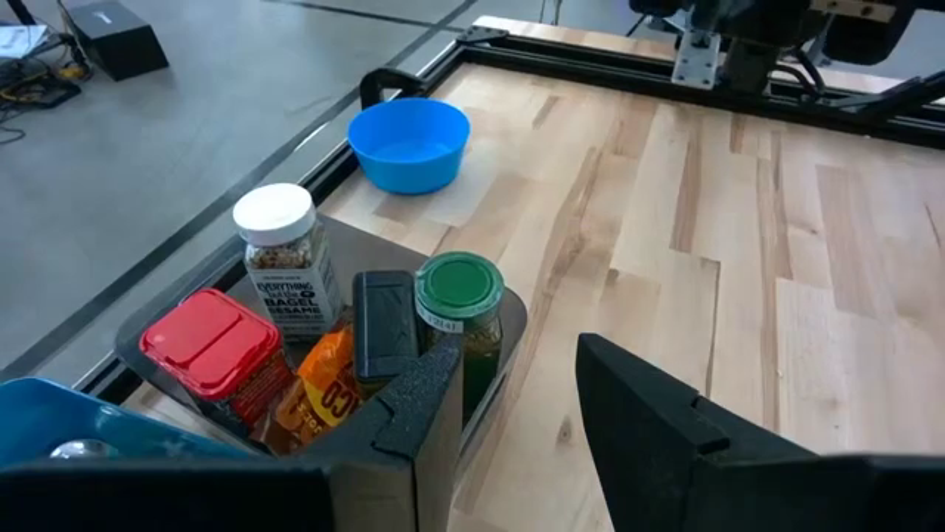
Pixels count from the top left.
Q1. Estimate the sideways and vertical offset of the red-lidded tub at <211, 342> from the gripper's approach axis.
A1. It's 14.7 cm left and 6.3 cm down in the gripper's frame.

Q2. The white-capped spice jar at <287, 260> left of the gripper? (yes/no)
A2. Yes

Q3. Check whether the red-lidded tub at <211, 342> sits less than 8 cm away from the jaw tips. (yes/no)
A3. No

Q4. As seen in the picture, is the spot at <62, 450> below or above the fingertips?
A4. The spot at <62, 450> appears below the fingertips in the picture.

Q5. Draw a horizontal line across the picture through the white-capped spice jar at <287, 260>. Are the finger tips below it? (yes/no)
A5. Yes.

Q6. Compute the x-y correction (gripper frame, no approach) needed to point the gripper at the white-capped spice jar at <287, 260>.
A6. You'd move 12.4 cm left and 3.6 cm down.

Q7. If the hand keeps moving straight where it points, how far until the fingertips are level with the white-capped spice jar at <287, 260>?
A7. 17.3 cm in the pointing direction.

